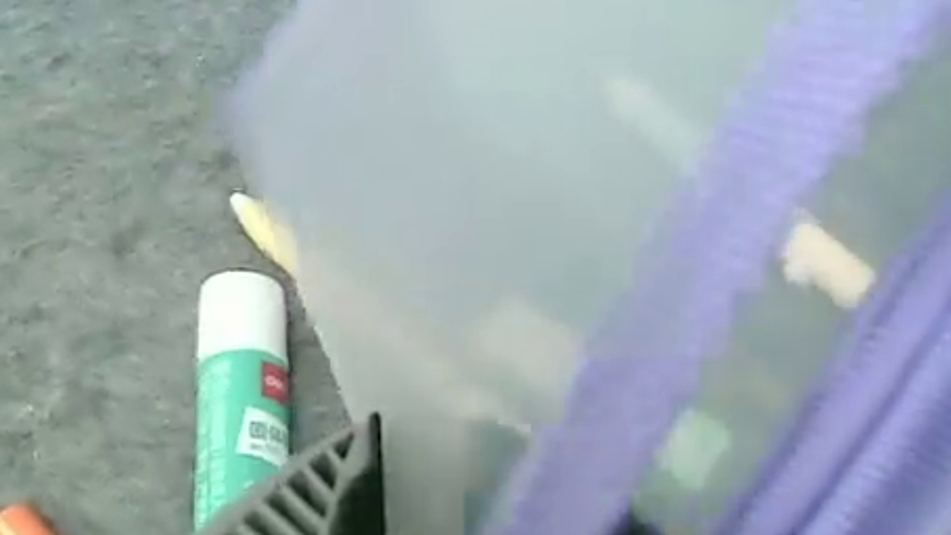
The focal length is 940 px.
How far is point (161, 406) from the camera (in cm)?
21.6
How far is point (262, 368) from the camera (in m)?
0.20
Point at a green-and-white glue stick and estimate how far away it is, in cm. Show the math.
Pixel: (243, 310)
Edges: (196, 399), (286, 401)
Span in the image = sqrt((286 - 196)**2 + (401 - 399)**2) = 90 px
True span ~ 1.9 cm
Distance from the camera = focal length * true span / span in the image = 940 * 1.9 / 90 = 19.8 cm
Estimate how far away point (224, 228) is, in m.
0.25
